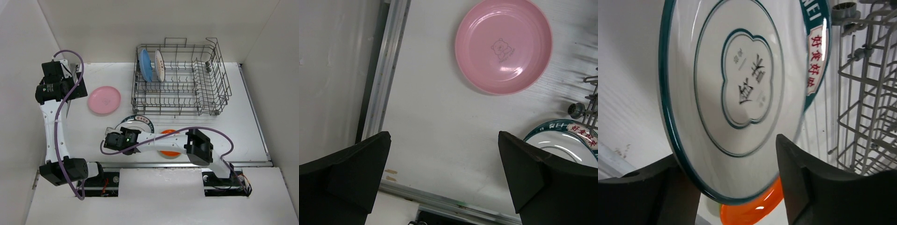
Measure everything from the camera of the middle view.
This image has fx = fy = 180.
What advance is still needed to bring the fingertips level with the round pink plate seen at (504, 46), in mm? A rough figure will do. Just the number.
281
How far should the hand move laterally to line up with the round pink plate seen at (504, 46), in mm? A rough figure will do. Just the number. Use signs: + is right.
123
